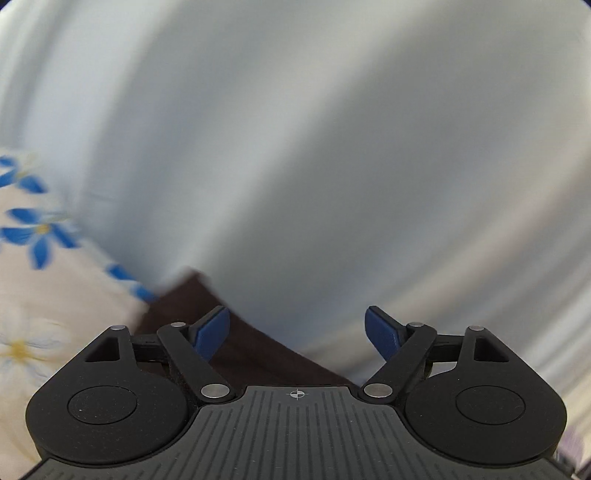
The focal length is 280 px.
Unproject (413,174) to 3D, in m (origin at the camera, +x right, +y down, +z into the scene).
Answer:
(0.110, -0.070, 0.227)

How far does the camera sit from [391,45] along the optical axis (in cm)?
16.8

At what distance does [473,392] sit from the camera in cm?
5.2

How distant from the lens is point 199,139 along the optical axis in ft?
0.75

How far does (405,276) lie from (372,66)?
0.21 m

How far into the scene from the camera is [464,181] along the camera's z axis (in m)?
0.22

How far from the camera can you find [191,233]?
0.27 metres

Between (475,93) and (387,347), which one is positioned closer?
(387,347)

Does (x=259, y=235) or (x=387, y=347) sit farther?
(x=259, y=235)

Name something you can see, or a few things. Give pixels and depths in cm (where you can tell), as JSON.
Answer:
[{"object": "floral sheet", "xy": [44, 295]}, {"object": "pale curtain", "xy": [295, 147], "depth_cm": 21.7}, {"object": "dark brown garment", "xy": [251, 350]}]

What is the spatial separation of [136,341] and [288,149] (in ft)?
0.61

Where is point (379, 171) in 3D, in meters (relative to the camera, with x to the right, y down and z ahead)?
(0.077, -0.071, 0.227)

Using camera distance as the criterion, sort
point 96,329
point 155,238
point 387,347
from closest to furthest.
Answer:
point 387,347 → point 96,329 → point 155,238

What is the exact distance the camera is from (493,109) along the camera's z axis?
18.2 cm

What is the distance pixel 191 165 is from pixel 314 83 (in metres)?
0.14

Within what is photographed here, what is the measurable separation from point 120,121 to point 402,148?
28.0 cm

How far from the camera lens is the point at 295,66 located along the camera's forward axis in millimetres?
189

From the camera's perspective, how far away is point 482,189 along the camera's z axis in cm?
22.3
